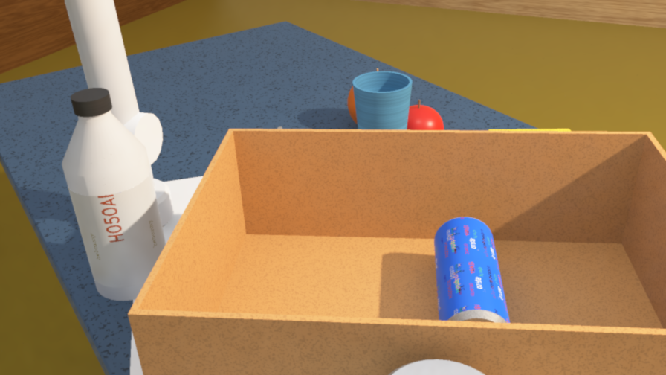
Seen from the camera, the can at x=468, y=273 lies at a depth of 0.514 m.
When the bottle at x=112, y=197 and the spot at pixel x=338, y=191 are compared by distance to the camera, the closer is the bottle at x=112, y=197.
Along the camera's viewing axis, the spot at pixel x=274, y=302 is 0.573 m out.
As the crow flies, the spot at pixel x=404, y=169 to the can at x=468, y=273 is 0.135 m.
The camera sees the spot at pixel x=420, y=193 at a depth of 0.622 m.
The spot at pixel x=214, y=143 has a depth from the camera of 0.859 m.
